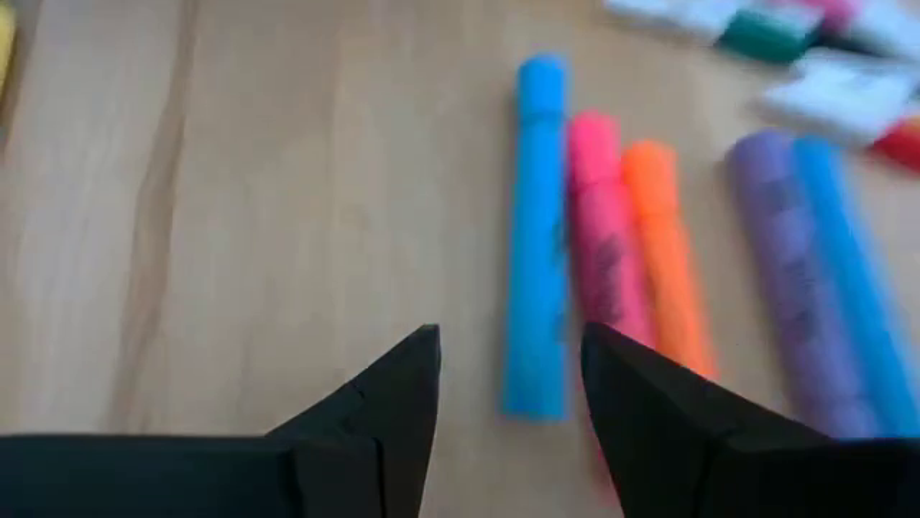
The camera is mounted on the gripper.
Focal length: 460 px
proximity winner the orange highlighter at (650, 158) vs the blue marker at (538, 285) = The blue marker.
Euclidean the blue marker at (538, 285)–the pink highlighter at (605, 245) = 26 millimeters.
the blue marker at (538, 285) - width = 15 millimeters.
